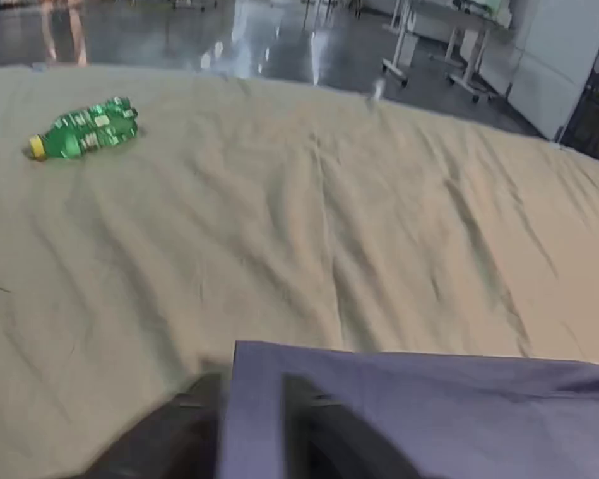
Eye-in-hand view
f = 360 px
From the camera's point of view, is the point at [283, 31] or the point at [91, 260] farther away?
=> The more distant is the point at [283, 31].
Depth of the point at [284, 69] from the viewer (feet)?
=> That's 8 ft.
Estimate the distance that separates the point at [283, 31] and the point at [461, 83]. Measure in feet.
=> 7 ft or so.
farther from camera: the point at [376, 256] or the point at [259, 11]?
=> The point at [259, 11] is deeper.
